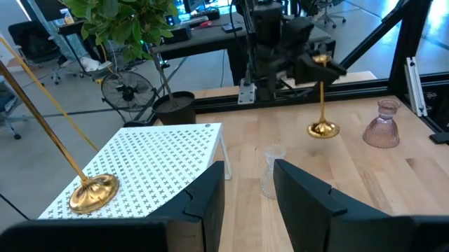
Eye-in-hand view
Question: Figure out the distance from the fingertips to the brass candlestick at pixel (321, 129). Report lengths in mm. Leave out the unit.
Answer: 420

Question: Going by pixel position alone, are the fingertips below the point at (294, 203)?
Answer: no

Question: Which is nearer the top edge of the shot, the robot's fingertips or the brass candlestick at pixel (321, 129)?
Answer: the brass candlestick at pixel (321, 129)

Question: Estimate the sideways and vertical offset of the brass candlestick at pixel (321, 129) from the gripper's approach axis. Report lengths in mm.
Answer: right: 191 / down: 112

